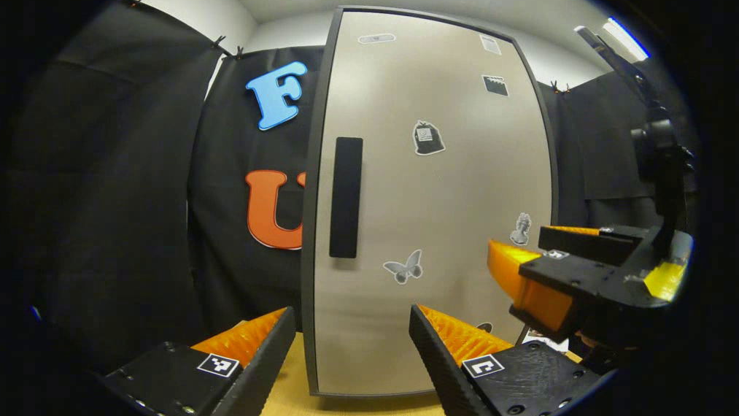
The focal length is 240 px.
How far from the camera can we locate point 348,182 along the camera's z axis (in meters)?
0.247

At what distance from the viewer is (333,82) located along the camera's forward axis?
274 millimetres

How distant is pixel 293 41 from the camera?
2.493 feet

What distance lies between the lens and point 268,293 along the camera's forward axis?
2.227ft

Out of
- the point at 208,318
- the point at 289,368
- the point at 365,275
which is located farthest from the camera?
the point at 208,318

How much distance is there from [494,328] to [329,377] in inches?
10.85

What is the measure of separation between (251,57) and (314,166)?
3.094ft

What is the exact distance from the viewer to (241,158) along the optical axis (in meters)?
0.699

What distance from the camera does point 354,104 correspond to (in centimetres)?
27.5

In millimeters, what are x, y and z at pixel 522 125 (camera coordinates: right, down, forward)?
(239, -144, 284)

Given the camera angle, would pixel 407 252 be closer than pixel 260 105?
Yes

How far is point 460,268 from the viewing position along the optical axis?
28.2 cm

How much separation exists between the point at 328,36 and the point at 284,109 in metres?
0.512

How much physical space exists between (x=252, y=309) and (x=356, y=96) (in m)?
0.815

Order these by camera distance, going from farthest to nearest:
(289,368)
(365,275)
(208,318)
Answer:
(208,318) > (289,368) > (365,275)

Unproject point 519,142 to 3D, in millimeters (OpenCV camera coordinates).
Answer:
(226, -110, 284)

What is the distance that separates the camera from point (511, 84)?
283 millimetres

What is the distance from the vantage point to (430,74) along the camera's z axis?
0.921ft

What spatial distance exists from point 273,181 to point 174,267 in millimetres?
509

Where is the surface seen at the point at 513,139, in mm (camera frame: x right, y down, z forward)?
(215, -115, 284)

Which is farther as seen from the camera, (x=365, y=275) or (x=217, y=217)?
(x=217, y=217)

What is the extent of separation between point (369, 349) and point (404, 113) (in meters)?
0.372
